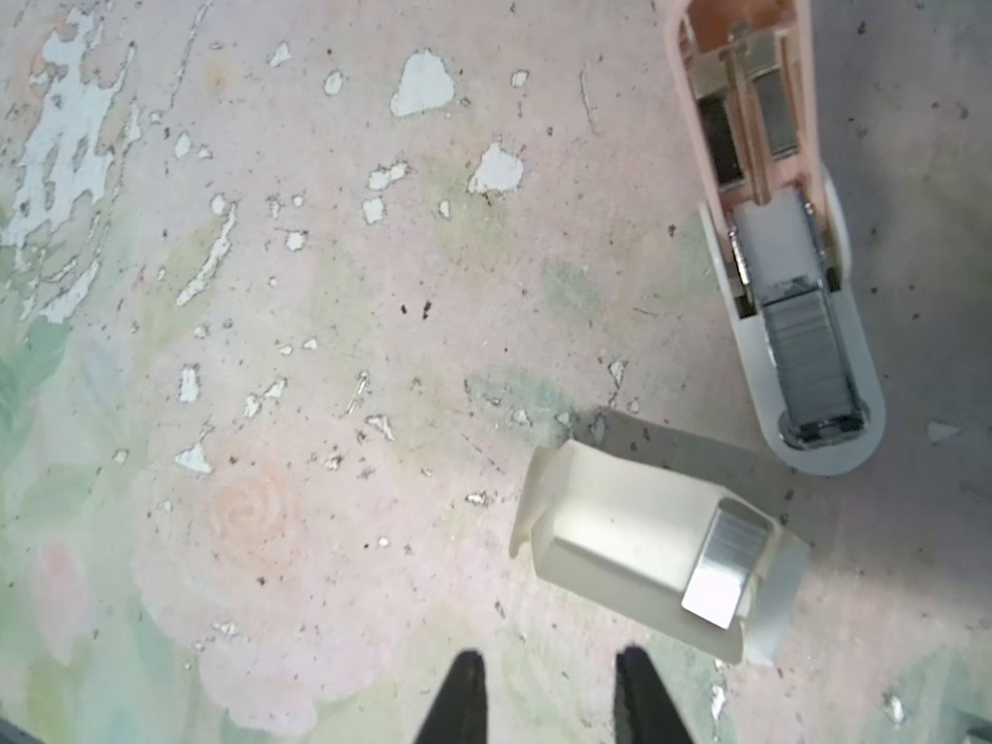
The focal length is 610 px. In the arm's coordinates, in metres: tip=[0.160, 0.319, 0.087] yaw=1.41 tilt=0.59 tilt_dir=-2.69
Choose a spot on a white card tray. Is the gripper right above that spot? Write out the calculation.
White card tray: pixel (598, 516)
Going straight down, the gripper lands at: (637, 533)
Error right in the image ≈ -0.011 m
Error up in the image ≈ 0.003 m
Image right, in the arm's axes = (cos(yaw), sin(yaw)) = (cos(1.41), sin(1.41)) = (0.160, 0.987)
Image up, in the arm's axes = (-sin(yaw), cos(yaw)) = (-0.987, 0.160)
Move = error right × image right + error up × image up = -0.011 × (0.160, 0.987) + 0.003 × (-0.987, 0.160) = (-0.005, -0.010) m
Target = tip + move = (0.160, 0.319) + (-0.005, -0.010) = (0.155, 0.309) m
Distance to move = √((-0.005)² + (-0.010)²) = 0.011 m
Lined up (within 0.02 m)? 0.011 < 0.02, so yes
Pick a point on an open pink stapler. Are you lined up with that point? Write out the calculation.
Open pink stapler: pixel (787, 253)
Going straight down, the gripper lands at: (637, 533)
Error right in the image ≈ 0.037 m
Error up in the image ≈ 0.067 m
Image right, in the arm's axes = (cos(yaw), sin(yaw)) = (cos(1.41), sin(1.41)) = (0.160, 0.987)
Image up, in the arm's axes = (-sin(yaw), cos(yaw)) = (-0.987, 0.160)
Move = error right × image right + error up × image up = 0.037 × (0.160, 0.987) + 0.067 × (-0.987, 0.160) = (-0.060, 0.047) m
Target = tip + move = (0.160, 0.319) + (-0.060, 0.047) = (0.100, 0.366) m
Distance to move = √((-0.060)² + 0.047²) = 0.076 m
Lined up (within 0.02 m)? 0.076 ≥ 0.02, so no
